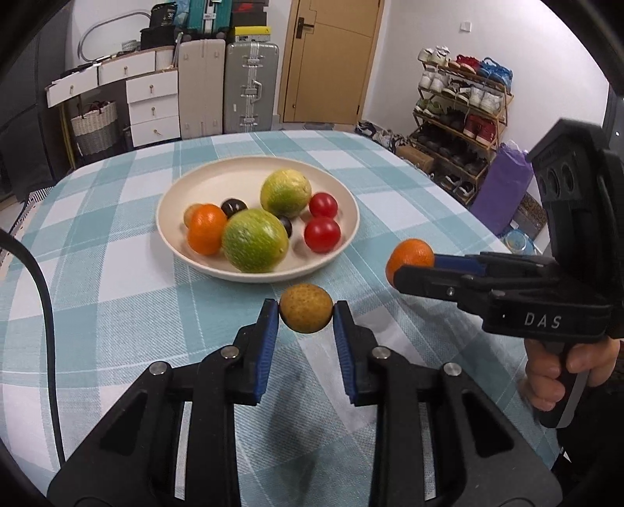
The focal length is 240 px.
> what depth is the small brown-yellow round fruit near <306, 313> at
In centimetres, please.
The small brown-yellow round fruit near <306, 313> sits about 11.5 centimetres away.
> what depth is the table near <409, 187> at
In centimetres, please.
The table near <409, 187> sits about 35.7 centimetres away.
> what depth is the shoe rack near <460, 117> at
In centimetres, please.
The shoe rack near <460, 117> sits about 121.5 centimetres away.
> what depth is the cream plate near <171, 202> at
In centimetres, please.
The cream plate near <171, 202> sits about 21.7 centimetres away.
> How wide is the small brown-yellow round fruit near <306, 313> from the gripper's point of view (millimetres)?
Close to 27 millimetres.
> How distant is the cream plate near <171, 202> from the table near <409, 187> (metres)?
Estimated: 0.340 metres.
